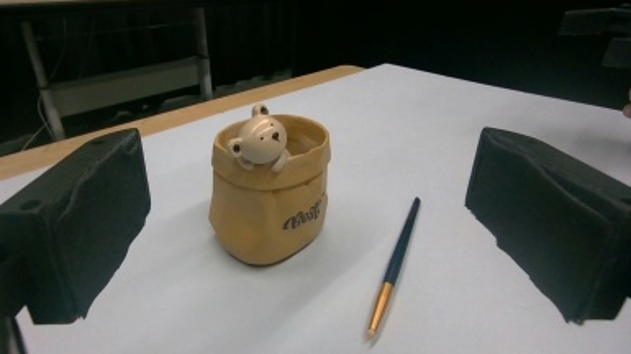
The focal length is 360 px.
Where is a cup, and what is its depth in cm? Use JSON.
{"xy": [267, 189], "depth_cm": 21.0}
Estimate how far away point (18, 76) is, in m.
1.747
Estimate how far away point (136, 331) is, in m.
0.193
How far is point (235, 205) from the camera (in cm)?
22.2
